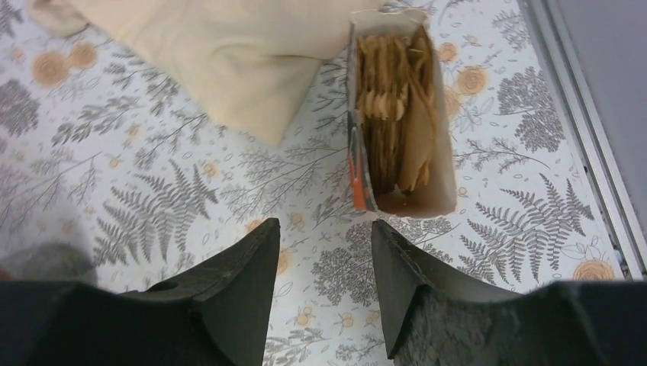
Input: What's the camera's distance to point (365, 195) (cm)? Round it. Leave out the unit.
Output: 23
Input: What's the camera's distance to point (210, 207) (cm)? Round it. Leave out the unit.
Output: 35
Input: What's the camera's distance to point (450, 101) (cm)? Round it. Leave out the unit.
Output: 34
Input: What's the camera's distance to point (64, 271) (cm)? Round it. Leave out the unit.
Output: 36
